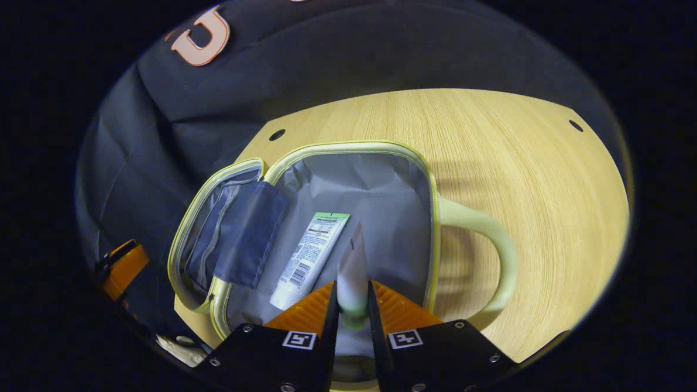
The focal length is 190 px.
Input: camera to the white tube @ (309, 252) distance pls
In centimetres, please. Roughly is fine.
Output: ~21cm
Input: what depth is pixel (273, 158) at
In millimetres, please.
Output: ~404mm
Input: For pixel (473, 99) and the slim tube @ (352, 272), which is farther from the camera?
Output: pixel (473, 99)
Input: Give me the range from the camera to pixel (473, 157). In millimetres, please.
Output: ~226mm
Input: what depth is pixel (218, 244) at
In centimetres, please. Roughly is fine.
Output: ~26cm
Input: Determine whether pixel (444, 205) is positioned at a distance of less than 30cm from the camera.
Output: yes
